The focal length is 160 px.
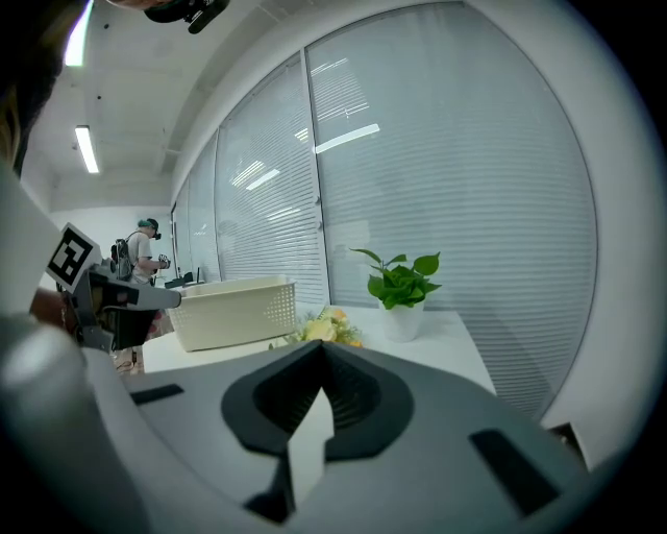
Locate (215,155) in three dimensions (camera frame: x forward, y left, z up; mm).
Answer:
(1146, 1102, 1058)

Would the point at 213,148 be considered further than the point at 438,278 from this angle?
Yes

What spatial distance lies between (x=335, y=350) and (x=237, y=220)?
1.147 m

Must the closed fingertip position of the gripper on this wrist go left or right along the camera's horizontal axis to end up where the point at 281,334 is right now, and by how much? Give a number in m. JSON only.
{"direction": "left", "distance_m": 0.118}

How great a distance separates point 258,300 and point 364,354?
33.6cm

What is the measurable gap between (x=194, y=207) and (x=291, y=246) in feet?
5.932

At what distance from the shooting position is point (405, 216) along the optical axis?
47.1 cm

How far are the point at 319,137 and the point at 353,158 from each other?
218 mm

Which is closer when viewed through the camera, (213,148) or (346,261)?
(346,261)

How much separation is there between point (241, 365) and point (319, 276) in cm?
60.2

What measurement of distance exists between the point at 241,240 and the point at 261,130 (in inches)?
28.82

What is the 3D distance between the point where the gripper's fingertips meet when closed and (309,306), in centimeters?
57.1

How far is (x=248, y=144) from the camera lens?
0.851 m

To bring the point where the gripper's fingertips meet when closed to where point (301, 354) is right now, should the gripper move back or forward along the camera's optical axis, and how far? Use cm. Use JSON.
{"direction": "back", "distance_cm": 2.2}

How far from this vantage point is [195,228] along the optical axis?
1542mm

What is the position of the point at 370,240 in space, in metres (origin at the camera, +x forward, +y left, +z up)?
(0.544, -0.147, 0.087)

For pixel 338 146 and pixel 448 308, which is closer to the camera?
pixel 448 308

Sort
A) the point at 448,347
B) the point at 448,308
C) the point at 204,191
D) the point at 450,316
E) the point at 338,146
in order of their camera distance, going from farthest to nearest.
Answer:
the point at 204,191
the point at 338,146
the point at 448,308
the point at 450,316
the point at 448,347

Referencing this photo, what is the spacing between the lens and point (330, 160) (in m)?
0.576

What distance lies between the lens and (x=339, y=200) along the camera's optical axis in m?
0.585

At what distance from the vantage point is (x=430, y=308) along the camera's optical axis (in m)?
0.457

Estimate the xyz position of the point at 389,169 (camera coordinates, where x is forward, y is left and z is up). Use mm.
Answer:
(473, -207, 328)

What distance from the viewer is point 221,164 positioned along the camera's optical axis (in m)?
1.073

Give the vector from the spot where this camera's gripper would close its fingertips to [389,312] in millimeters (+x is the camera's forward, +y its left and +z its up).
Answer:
(200, -132, -45)

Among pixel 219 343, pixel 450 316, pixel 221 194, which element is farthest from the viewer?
pixel 221 194

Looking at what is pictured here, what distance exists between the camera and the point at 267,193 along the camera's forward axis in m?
0.782

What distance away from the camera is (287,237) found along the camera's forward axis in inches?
29.11
